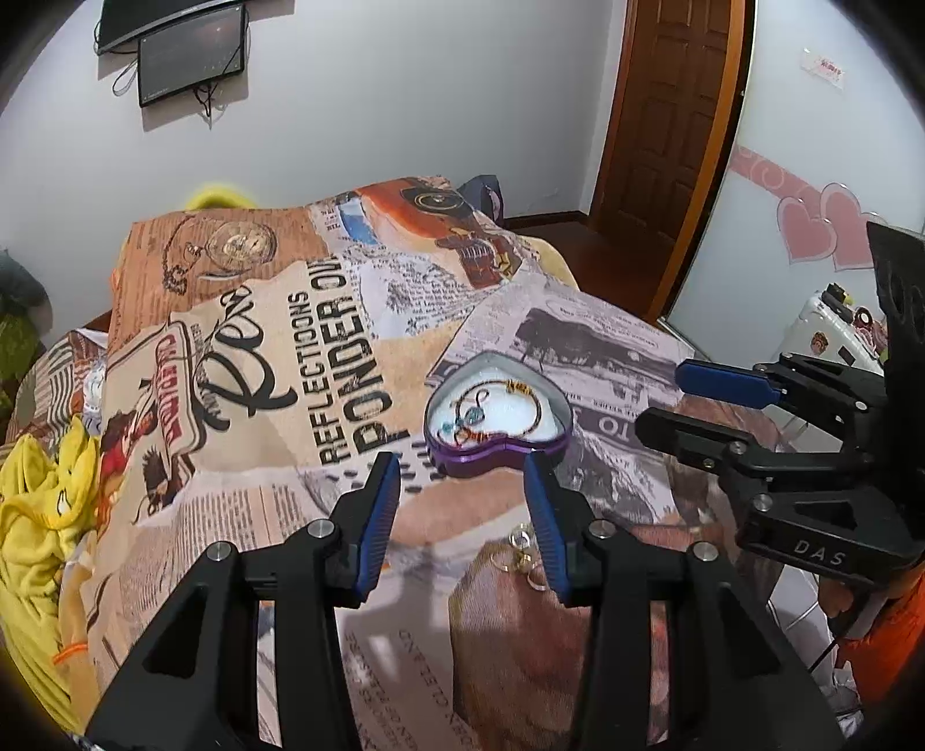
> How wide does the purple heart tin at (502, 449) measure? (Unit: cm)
10.0 centimetres.
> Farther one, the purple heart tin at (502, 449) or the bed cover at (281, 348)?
The bed cover.
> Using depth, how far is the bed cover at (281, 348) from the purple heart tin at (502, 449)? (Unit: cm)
23.0 centimetres.
